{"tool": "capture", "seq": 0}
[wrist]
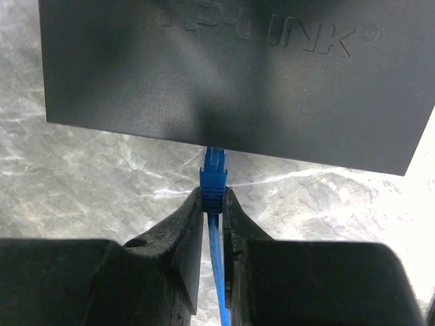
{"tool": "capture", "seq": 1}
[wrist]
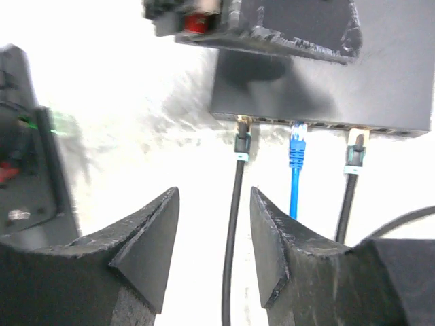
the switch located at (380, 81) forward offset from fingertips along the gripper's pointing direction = 3 inches
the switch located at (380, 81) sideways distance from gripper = 5 inches right
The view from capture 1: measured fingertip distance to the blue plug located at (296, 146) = 4 inches
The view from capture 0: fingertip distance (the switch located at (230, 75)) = 3 inches
